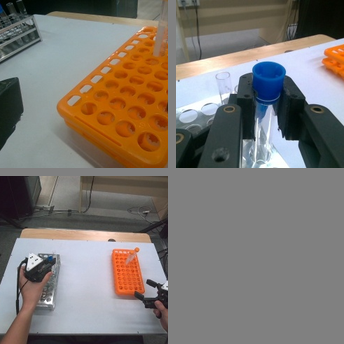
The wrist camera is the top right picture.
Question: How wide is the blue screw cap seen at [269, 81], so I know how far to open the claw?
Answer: Roughly 0.018 m

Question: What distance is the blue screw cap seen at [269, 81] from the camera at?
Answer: Roughly 0.085 m

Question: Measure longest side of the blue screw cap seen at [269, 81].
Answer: Roughly 0.027 m

